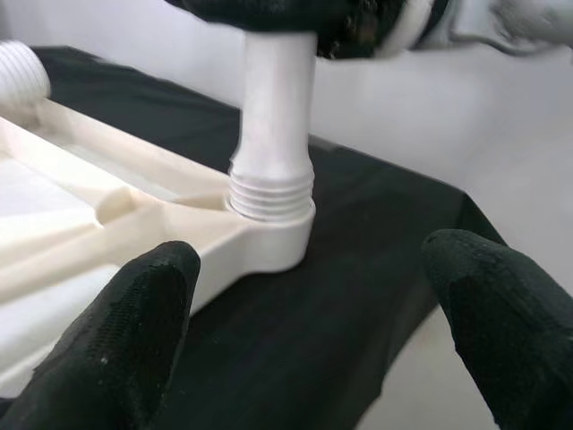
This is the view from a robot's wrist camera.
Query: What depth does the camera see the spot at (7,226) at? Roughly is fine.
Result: approx. 20 centimetres
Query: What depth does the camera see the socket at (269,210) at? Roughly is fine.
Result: approx. 22 centimetres
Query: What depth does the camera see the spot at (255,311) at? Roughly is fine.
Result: approx. 20 centimetres
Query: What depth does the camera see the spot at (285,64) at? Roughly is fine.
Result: approx. 18 centimetres
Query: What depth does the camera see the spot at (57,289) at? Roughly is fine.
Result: approx. 15 centimetres
